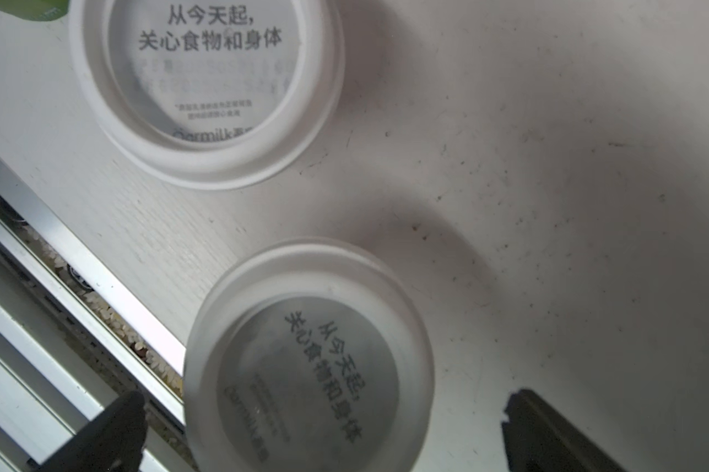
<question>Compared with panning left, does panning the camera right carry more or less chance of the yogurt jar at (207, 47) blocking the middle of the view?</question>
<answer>Less.</answer>
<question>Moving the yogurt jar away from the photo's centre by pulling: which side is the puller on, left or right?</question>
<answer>Left.</answer>
